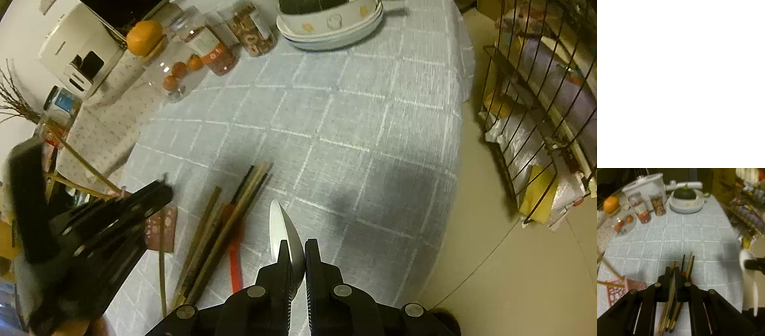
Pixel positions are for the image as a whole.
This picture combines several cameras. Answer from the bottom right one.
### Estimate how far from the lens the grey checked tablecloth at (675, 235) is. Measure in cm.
28.3

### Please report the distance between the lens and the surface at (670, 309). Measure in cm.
17.4

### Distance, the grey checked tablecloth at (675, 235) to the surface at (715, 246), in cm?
14.4

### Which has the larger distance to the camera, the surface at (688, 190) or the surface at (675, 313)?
surface at (688, 190)

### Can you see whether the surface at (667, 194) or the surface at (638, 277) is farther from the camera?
surface at (667, 194)

